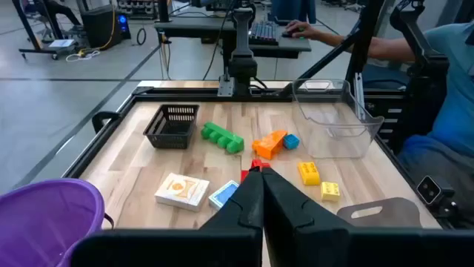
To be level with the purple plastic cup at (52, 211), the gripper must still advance 19.5 centimetres.
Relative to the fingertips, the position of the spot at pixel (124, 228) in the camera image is lower.
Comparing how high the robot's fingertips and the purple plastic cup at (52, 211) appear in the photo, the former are higher.
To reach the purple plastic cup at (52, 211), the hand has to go left.
